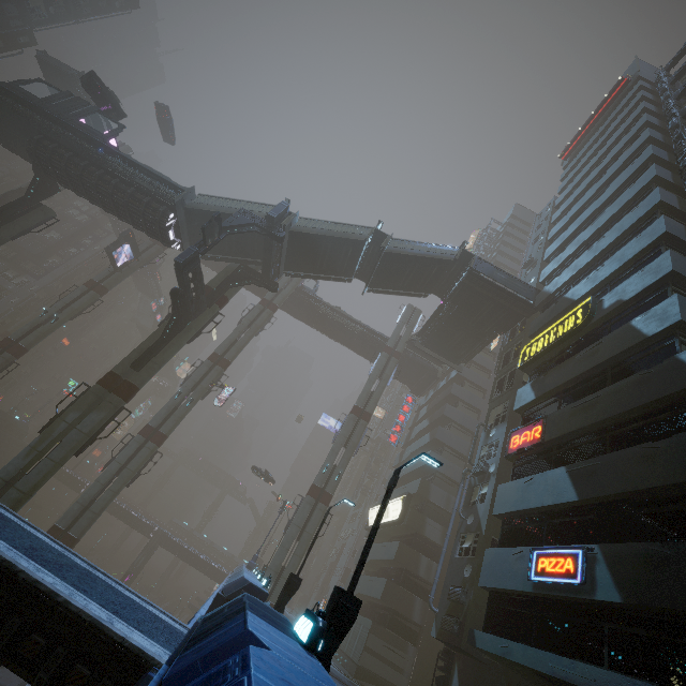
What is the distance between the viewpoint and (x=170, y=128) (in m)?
40.9

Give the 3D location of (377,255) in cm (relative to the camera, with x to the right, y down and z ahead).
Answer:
(277, -694, 2727)

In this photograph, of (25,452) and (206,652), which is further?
(25,452)

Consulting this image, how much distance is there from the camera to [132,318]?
68.9 metres

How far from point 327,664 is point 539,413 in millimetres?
15115

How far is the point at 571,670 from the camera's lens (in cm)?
909

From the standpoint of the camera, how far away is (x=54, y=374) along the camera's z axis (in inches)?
2835

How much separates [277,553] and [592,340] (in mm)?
26998

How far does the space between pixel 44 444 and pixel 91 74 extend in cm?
2693

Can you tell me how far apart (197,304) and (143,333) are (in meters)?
57.7

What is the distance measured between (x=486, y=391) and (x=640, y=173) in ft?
83.0

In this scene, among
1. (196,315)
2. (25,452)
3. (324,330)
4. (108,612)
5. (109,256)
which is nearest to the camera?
(108,612)

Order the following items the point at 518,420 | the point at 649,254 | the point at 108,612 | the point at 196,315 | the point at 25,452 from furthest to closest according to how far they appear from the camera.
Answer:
the point at 196,315, the point at 518,420, the point at 25,452, the point at 649,254, the point at 108,612

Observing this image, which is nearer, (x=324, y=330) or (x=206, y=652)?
(x=206, y=652)

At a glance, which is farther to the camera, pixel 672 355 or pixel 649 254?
pixel 649 254

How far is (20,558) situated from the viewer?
8.80m

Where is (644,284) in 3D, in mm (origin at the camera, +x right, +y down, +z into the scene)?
(12920, -2501, 14688)

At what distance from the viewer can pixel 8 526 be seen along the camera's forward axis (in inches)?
417

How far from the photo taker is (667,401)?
11008 mm

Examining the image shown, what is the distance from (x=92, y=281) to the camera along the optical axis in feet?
119

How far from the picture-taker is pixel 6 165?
64312 mm

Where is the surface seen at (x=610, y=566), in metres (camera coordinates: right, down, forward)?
(7.49, 6.26, 9.61)

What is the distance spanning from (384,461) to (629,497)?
2167 inches
